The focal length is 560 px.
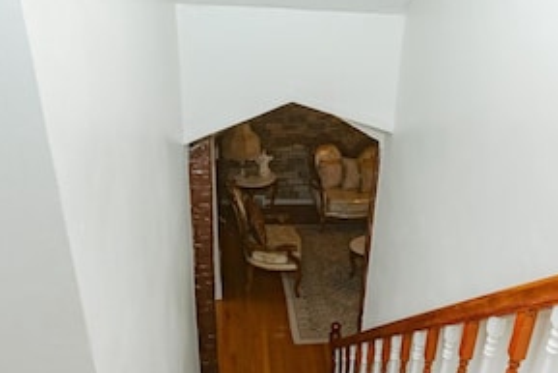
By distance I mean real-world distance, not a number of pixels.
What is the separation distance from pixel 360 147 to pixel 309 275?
176 centimetres

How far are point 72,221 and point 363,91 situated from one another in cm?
223

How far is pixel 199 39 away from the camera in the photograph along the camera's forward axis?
9.09ft

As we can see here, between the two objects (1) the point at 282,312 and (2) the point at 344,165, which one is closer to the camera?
(1) the point at 282,312

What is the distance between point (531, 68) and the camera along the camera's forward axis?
1450 millimetres

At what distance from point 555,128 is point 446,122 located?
844mm

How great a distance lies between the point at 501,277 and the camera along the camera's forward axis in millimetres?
1521

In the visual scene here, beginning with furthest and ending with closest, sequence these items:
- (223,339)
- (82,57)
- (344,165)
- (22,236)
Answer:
(344,165)
(223,339)
(82,57)
(22,236)

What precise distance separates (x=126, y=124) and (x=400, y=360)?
4.62ft

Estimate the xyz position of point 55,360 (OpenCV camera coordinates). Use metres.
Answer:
(-0.40, 0.31, 1.01)

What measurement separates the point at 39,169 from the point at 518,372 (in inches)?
46.8

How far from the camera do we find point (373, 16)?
9.32 feet

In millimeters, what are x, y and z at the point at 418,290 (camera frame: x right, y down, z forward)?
(612, 460, 2367)

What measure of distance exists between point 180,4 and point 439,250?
1608 millimetres

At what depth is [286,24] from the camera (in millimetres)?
2784

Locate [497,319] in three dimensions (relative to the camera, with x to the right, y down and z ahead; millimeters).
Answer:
(582, 355, 1412)

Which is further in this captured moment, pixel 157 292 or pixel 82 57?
pixel 157 292

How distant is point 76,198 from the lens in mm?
998

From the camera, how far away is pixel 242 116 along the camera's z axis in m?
2.91

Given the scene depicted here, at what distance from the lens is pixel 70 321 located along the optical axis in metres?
0.99

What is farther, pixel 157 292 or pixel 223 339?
pixel 223 339

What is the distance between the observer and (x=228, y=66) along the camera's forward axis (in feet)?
9.25

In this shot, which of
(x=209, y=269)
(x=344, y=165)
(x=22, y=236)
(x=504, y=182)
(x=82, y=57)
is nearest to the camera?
(x=22, y=236)
